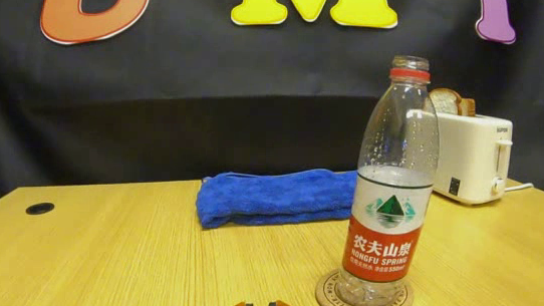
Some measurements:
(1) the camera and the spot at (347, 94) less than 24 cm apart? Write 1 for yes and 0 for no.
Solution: 0
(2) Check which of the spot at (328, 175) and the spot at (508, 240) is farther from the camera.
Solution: spot at (328, 175)
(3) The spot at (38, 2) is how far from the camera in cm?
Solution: 49.3
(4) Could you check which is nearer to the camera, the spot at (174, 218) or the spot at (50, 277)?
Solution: spot at (50, 277)
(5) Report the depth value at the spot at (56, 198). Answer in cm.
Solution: 46.8
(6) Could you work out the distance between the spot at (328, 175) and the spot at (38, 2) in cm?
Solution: 75.5
